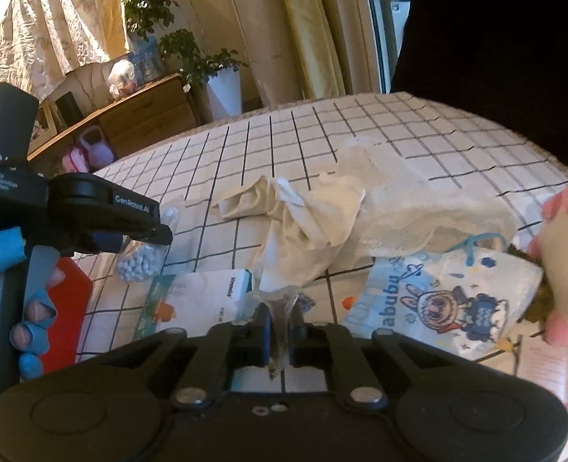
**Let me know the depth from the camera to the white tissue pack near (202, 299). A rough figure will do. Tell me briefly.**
20 centimetres.

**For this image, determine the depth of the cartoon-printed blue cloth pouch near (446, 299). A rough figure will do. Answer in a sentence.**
The camera is 14 centimetres from the cartoon-printed blue cloth pouch near (446, 299).

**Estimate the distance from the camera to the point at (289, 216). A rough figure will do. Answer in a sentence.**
It's roughly 26 centimetres from the lens.

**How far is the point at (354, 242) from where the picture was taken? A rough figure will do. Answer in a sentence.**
That's 20 centimetres.

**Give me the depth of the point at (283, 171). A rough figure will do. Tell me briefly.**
Roughly 35 centimetres.

